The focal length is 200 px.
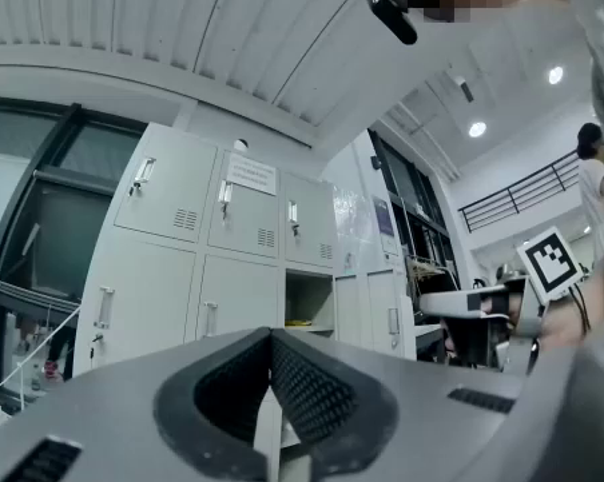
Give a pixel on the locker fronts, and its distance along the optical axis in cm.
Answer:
(223, 253), 60.7 cm

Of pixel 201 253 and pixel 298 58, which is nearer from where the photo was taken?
pixel 201 253

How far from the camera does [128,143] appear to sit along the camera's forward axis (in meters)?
1.11

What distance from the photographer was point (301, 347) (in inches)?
3.50

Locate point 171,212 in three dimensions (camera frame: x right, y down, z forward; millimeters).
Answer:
(-400, -87, 538)

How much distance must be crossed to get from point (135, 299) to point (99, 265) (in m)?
0.14

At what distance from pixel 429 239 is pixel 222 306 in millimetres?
4194

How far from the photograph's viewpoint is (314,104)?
159.0 cm

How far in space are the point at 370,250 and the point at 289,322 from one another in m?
0.65

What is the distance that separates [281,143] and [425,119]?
4.34 meters

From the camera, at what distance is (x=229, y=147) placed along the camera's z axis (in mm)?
747

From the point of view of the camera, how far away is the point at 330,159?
1916 millimetres

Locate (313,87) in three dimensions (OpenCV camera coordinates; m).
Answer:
(0.135, -1.257, 1.427)

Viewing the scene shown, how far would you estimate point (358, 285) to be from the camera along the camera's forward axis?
805 mm

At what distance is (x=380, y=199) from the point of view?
227.2cm

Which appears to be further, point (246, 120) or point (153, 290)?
point (246, 120)

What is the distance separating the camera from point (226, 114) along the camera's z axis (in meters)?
1.37

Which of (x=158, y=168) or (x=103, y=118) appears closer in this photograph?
(x=158, y=168)
